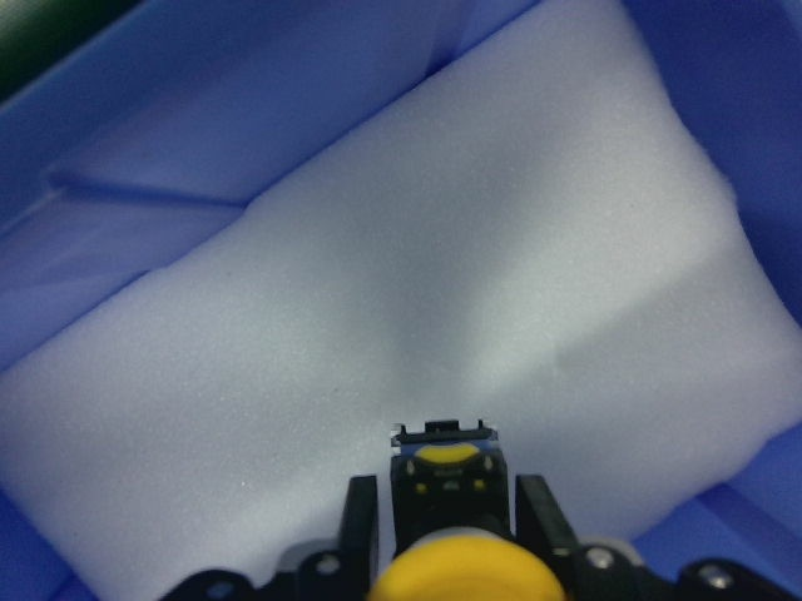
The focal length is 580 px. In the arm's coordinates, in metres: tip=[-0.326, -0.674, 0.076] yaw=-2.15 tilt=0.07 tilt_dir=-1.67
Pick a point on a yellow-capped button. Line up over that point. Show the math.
Yellow-capped button: at (450, 570)
Going straight down, the gripper lands at: (424, 437)
Offset right in the image ≈ -0.005 m (measured in the arm's xy plane; from this camera angle, the point appears right of the landing spot)
Offset up in the image ≈ 0.010 m (measured in the arm's xy plane; from this camera angle, the point appears below the landing spot)
Image right, in the arm's axes = (cos(yaw), sin(yaw)) = (cos(-2.15), sin(-2.15)) = (-0.547, -0.837)
Image up, in the arm's axes = (-sin(yaw), cos(yaw)) = (0.837, -0.547)
Move = offset right × image right + offset up × image up = -0.005 × (-0.547, -0.837) + 0.010 × (0.837, -0.547) = (0.011, -0.001) m
Goal = tip + move = (-0.326, -0.674) + (0.011, -0.001) = (-0.315, -0.675) m
Distance to move = √(0.011² + (-0.001)²) = 0.011 m
Lined up before moving (within 0.02 m)? 0.011 < 0.02, so yes
